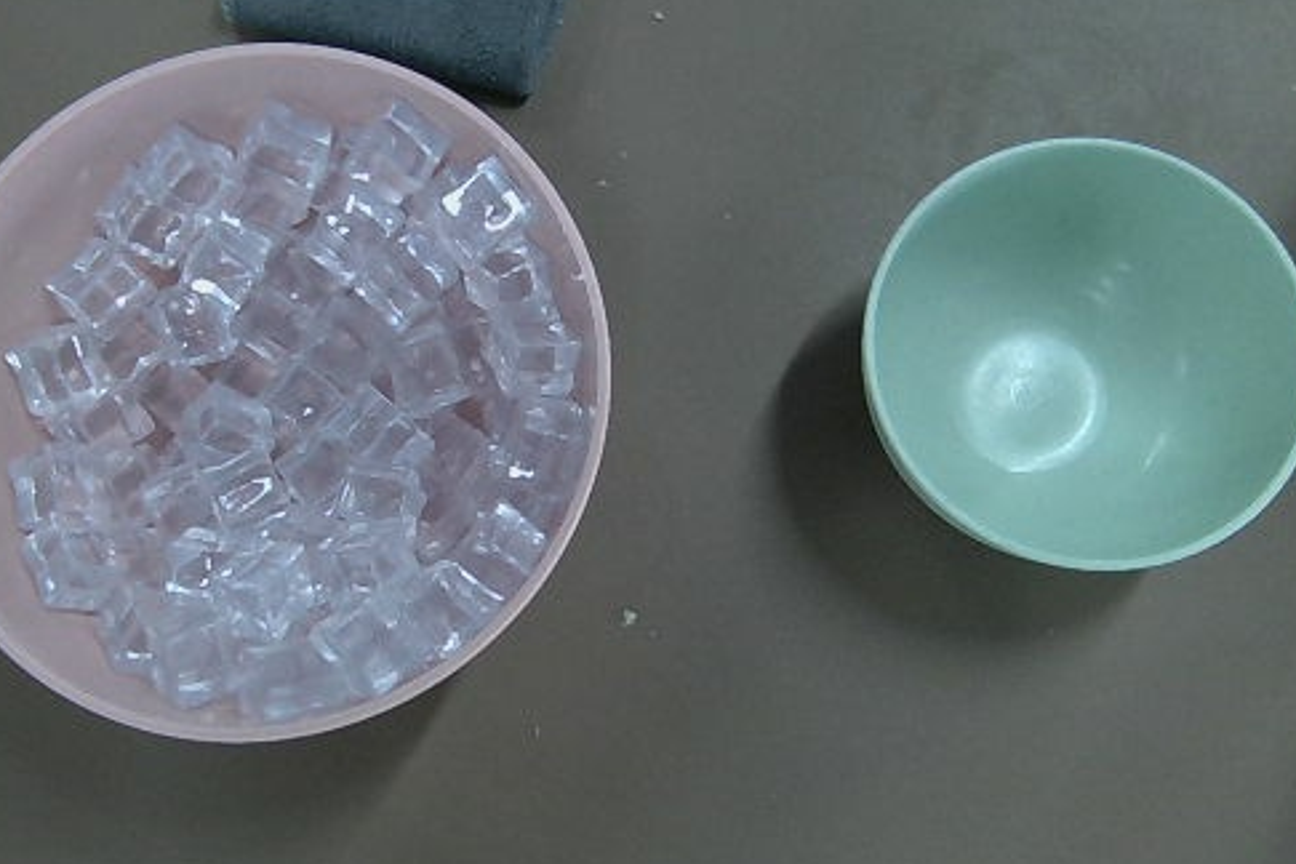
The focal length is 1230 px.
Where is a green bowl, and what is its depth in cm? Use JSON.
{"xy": [1092, 342], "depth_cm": 41.3}
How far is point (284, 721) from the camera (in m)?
0.329
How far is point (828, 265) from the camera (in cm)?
43.6
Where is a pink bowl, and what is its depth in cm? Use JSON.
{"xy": [25, 222], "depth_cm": 36.4}
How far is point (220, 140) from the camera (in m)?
0.377
